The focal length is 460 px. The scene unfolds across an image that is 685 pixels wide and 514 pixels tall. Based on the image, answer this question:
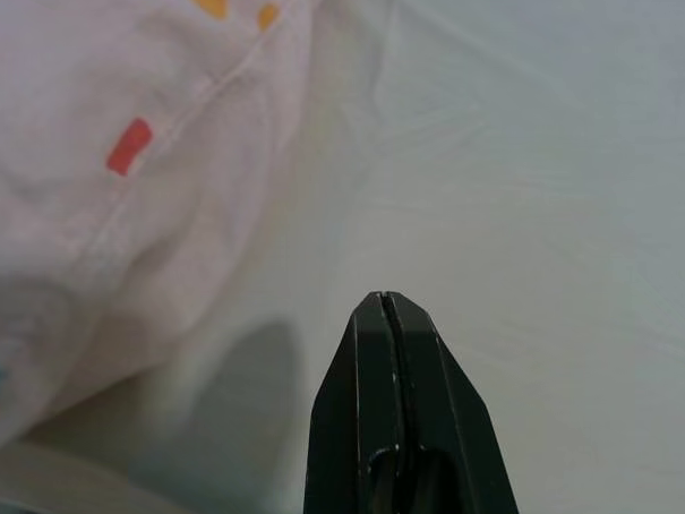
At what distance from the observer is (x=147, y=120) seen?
9.3 cm

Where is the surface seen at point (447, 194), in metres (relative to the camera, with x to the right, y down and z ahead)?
(0.044, -0.026, 0.193)

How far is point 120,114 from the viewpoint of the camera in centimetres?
8.8

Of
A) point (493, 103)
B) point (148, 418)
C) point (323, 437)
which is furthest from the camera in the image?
point (493, 103)

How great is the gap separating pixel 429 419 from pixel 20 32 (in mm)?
98

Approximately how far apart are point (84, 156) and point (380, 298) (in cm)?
6.3

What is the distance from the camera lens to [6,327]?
0.08 m

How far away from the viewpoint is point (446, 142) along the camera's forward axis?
0.695ft

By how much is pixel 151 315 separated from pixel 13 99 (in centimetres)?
5.4

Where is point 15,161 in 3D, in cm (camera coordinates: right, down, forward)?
(-5.5, -1.6, 7.8)

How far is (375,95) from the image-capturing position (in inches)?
8.82

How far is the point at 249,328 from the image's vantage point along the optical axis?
0.14 m

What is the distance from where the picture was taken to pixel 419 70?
239mm

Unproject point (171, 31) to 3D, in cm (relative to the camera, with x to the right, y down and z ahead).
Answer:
(-3.7, -4.8, 9.8)

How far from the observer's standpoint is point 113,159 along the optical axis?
0.09 metres

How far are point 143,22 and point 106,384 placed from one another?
8.5 centimetres

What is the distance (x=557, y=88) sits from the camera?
244 millimetres

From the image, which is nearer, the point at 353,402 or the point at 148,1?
the point at 353,402

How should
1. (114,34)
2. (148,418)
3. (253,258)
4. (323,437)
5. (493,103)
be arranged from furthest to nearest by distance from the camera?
(493,103) → (253,258) → (148,418) → (114,34) → (323,437)

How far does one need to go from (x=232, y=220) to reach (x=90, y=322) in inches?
1.96

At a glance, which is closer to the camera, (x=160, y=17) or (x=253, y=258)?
(x=160, y=17)

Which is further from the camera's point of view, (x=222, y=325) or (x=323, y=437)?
(x=222, y=325)

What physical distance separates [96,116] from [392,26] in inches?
8.35
